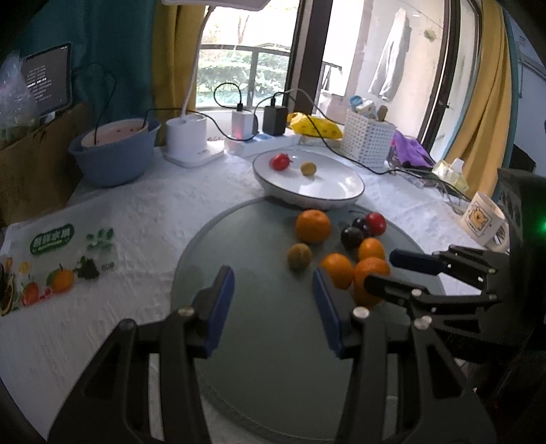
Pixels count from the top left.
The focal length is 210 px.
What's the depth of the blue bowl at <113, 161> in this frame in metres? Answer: 0.219 metres
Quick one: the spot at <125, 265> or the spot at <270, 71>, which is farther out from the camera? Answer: The spot at <270, 71>
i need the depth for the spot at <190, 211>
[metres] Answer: 0.250 metres
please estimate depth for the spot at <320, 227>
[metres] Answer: 0.218 metres
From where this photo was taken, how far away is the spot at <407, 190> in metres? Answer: 0.388 metres
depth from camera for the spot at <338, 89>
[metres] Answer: 1.862 metres
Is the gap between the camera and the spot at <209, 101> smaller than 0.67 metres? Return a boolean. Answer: False
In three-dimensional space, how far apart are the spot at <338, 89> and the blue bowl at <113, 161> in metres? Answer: 2.321 metres
